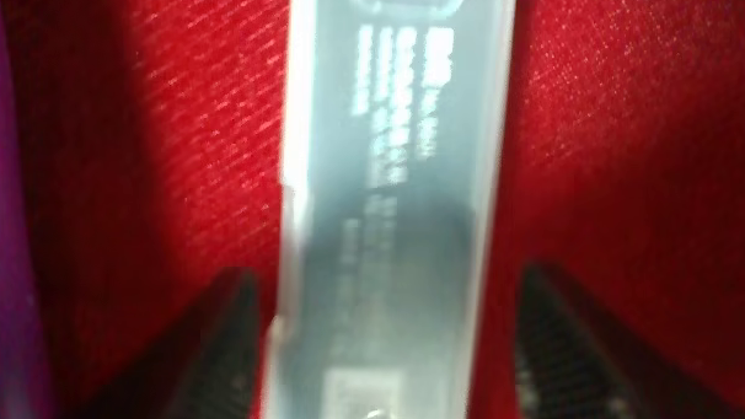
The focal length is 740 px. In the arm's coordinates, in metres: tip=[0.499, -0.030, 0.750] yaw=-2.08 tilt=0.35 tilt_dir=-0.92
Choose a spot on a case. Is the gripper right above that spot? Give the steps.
Case: pixel (395, 141)
Going straight down, the gripper lands at: (384, 312)
Gap right in the image ~ 0.002 m
Gap up in the image ~ 0.029 m
Image right, in the arm's axes = (cos(yaw), sin(yaw)) = (cos(-2.08), sin(-2.08)) = (-0.487, -0.873)
Image up, in the arm's axes = (-sin(yaw), cos(yaw)) = (0.873, -0.487)
Move = gap right * image right + gap up * image up = 0.002 * (-0.487, -0.873) + 0.029 * (0.873, -0.487) = (0.024, -0.016) m
New position = tip + move = (0.499, -0.030) + (0.024, -0.016) = (0.523, -0.046) m
Length of the move = sqrt(0.024**2 + (-0.016)**2) = 0.029 m
Lined up (within 0.02 m)? 0.029 >= 0.02, so no
